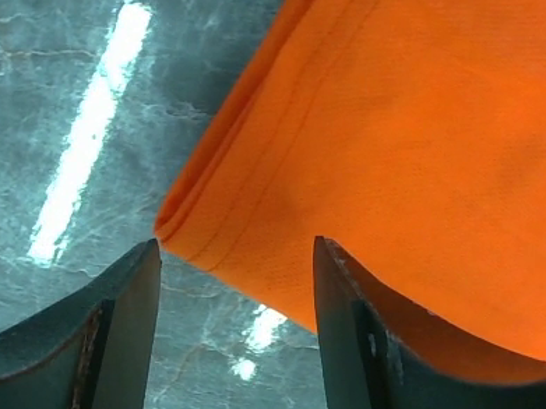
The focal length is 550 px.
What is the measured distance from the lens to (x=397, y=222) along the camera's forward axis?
177 millimetres

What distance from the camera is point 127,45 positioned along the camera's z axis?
157mm

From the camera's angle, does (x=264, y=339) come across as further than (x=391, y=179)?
Yes

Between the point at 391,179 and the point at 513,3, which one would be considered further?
the point at 391,179

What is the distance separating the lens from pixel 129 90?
161 mm

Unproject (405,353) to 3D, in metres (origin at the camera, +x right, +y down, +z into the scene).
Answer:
(0.018, 0.020, 0.075)

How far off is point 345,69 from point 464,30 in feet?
0.114

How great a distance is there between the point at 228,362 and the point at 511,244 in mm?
104

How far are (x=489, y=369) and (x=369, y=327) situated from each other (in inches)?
0.99

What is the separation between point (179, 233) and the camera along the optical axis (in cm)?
15.7

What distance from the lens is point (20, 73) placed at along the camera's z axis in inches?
6.18

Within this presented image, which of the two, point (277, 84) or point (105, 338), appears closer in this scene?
point (105, 338)

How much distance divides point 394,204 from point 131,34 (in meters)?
0.096

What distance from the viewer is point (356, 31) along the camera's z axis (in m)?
0.155

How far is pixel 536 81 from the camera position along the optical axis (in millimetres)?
163

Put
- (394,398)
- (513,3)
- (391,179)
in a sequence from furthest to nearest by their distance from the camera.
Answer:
(391,179) > (513,3) > (394,398)

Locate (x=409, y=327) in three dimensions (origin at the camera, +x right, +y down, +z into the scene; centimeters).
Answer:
(2.1, 1.9, 8.8)

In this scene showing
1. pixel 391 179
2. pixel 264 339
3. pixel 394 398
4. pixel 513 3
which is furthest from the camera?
pixel 264 339

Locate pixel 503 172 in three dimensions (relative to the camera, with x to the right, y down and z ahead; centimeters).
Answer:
(7.2, -1.0, 17.5)

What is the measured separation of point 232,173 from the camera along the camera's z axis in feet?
0.522

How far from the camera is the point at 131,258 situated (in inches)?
4.92

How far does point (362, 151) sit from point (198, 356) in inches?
3.61

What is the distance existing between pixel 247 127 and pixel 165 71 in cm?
3.0
